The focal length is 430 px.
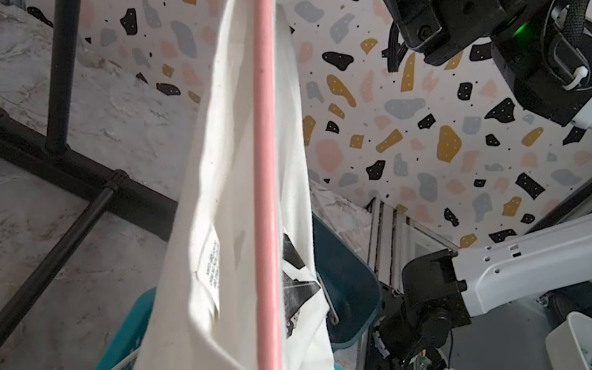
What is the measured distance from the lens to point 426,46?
10.36 inches

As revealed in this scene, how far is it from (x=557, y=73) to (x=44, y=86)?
2.094 feet

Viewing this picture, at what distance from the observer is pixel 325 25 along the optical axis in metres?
0.726

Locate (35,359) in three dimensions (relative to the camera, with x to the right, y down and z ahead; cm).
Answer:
(-24.5, 15.3, 37.2)

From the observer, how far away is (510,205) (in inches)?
32.44

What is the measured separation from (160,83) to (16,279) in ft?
1.530

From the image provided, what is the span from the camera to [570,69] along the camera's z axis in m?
0.343

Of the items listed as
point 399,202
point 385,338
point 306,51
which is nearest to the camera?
point 385,338

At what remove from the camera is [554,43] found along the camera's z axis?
329 mm

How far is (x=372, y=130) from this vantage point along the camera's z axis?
0.794 m

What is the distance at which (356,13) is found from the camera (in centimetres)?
71.0

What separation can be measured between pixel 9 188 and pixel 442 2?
0.485 metres

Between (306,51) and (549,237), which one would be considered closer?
(549,237)

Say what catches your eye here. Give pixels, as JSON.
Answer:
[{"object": "pink wire hanger", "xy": [265, 183]}]

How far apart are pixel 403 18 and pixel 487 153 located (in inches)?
23.55

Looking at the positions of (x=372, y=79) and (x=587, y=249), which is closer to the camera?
(x=587, y=249)

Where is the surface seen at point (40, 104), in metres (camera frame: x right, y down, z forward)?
(-0.362, -0.103, 0.609)

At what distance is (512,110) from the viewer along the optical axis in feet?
2.428
